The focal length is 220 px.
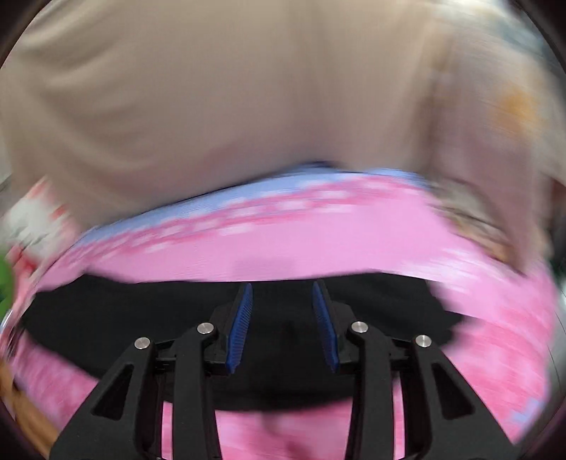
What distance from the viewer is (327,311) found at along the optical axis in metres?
0.093

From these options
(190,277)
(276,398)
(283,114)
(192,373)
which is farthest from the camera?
(283,114)

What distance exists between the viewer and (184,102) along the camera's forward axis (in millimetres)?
372

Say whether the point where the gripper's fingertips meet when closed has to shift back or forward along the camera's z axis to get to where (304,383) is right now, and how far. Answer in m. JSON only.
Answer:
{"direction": "forward", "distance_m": 0.042}

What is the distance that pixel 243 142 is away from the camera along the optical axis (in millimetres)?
471

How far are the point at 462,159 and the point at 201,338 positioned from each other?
0.506 meters

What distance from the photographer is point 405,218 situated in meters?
0.353

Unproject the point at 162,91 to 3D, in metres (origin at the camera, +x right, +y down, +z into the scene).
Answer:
(-0.251, -0.296, 0.341)

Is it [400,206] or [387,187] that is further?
[387,187]

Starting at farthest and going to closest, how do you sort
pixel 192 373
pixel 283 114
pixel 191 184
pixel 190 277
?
pixel 191 184
pixel 283 114
pixel 190 277
pixel 192 373

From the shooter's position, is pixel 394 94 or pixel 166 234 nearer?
pixel 394 94

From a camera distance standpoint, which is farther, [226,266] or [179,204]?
[179,204]

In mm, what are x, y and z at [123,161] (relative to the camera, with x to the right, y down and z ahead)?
(-418, -187, 450)

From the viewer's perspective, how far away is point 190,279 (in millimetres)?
350

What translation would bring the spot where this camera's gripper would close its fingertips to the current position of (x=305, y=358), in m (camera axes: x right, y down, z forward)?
(0.022, 0.087, 0.061)

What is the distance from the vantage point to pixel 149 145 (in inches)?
16.92

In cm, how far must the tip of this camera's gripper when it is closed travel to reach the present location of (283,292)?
14.1

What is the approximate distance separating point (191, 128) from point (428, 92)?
0.543m

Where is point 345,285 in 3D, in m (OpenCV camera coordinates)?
(0.079, 0.065, 0.259)

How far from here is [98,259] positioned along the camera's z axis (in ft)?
1.558

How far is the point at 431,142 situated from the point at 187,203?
68.8cm

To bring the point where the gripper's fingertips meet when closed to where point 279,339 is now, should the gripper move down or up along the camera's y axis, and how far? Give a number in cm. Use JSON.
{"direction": "down", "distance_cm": 7.5}

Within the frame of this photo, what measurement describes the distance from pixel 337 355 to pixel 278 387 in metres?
0.149

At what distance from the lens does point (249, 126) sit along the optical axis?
443 millimetres

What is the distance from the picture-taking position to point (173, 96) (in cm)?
35.5

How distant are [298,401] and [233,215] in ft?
1.315

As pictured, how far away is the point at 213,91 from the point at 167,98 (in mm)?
103
